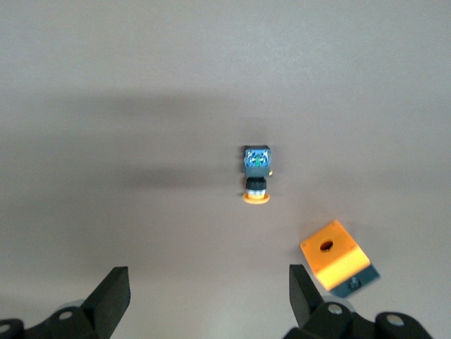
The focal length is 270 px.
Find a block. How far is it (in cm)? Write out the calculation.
Position in the image: (335, 255)
Edge pixels: (316, 276), (359, 246)
Size in pixels = sqrt((359 - 316)**2 + (276 - 246)**2) = 52 px
True size ~ 6.9 cm
Distance = focal length * true size / size in pixels = 270 * 6.9 / 52 = 35.8 cm
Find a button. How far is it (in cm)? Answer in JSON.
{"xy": [257, 173], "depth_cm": 37.2}
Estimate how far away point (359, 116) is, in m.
0.37
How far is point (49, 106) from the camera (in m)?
0.36
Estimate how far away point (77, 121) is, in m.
0.37
